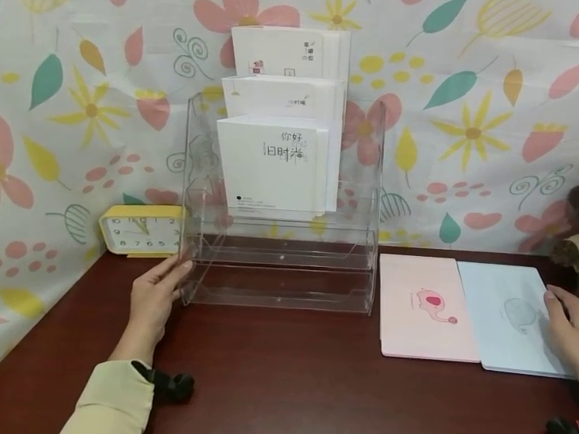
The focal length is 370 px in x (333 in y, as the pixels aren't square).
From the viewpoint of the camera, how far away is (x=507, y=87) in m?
0.485

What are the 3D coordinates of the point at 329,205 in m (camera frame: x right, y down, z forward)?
(0.068, -0.022, 0.625)

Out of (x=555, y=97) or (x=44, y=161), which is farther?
(x=44, y=161)

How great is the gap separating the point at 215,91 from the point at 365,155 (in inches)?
11.09

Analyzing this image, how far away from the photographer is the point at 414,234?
28.71 inches

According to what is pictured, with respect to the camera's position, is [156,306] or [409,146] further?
[409,146]

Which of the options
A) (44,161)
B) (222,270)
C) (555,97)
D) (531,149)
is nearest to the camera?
(555,97)

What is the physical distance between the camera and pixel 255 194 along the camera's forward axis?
596 mm

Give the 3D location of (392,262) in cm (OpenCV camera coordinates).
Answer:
(19.9, 9.8, 70.0)

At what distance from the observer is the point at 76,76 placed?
59.6 cm

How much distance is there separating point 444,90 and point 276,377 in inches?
20.49

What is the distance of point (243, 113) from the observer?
21.10 inches

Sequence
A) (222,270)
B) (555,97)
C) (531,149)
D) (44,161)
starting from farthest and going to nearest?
1. (222,270)
2. (44,161)
3. (531,149)
4. (555,97)

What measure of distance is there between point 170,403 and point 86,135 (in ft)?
1.513

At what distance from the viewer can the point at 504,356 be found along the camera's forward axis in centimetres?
52.2

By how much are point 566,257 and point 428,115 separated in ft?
1.206

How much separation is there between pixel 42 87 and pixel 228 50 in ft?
0.838

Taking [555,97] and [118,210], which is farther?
[118,210]

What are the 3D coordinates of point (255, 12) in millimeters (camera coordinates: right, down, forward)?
(-49, -324, 519)

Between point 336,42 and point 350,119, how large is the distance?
0.139 m

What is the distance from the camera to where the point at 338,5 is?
1.584ft

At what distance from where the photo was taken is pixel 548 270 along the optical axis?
643 mm

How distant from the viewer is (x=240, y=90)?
52.0cm
